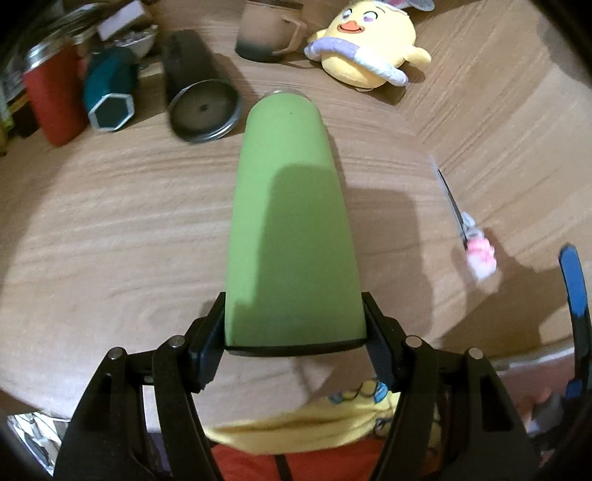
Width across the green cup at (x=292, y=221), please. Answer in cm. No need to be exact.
approx. 5 cm

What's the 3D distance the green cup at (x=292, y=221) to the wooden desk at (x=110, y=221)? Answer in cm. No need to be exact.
approx. 14 cm

